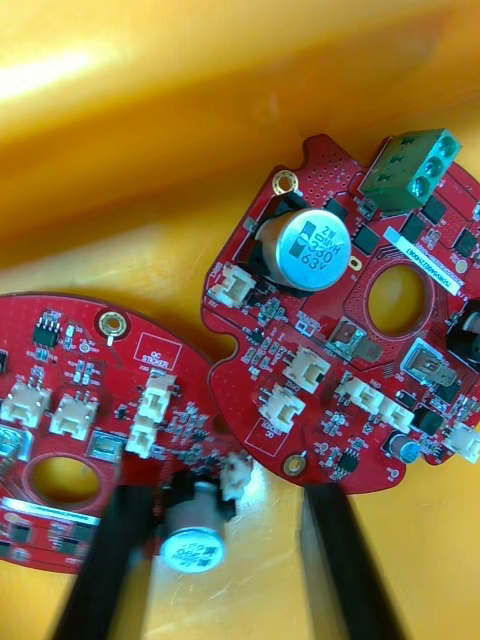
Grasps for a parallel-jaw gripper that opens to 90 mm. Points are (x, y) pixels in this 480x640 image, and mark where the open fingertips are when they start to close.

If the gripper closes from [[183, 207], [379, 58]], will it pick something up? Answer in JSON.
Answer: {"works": false, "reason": "misses"}

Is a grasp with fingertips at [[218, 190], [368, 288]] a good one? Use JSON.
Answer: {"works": true}

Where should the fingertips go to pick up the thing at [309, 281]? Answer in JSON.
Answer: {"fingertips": [[258, 156], [304, 330]]}

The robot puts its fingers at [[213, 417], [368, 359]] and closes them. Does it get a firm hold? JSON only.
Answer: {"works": false, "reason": "blocked"}

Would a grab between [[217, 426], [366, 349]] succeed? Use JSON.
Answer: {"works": false, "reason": "blocked"}

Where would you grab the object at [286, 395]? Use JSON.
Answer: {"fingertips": [[255, 443], [331, 329]]}

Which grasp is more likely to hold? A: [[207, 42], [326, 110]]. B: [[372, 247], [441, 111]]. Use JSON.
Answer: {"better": "B", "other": "misses"}

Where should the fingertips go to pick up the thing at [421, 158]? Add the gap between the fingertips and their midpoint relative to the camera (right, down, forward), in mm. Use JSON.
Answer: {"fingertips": [[347, 132], [444, 211]], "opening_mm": 32, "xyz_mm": [39, -32, 92]}

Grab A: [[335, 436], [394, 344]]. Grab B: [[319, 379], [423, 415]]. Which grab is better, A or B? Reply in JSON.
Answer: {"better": "A", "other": "blocked"}

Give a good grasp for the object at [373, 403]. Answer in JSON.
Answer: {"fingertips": [[341, 439], [406, 348]]}

